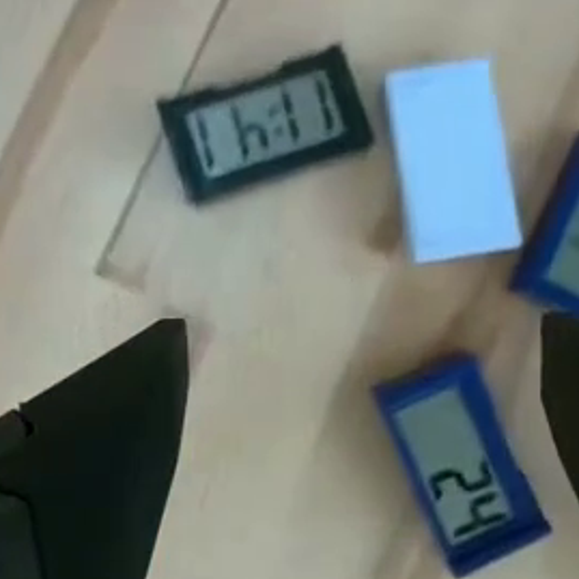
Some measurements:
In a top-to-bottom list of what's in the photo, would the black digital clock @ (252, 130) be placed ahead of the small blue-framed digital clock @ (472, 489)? Yes.
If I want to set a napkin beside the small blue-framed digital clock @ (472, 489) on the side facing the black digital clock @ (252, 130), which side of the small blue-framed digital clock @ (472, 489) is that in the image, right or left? Left.
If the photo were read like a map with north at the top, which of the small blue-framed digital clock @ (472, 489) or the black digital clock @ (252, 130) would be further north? The black digital clock.
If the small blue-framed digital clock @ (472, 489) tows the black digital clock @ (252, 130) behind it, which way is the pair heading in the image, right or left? Right.
